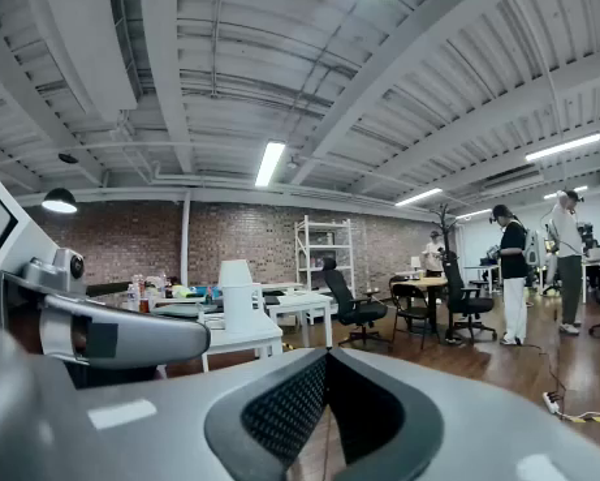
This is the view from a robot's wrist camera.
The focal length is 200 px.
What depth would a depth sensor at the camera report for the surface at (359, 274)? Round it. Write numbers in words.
Four hundred thirty-eight centimetres

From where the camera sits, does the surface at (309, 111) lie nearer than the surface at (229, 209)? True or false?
True

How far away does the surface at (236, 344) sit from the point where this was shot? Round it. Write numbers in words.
Eighty centimetres

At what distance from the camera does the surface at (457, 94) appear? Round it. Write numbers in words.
One hundred fifty-eight centimetres

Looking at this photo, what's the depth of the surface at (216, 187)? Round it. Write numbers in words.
Three hundred fifty-nine centimetres

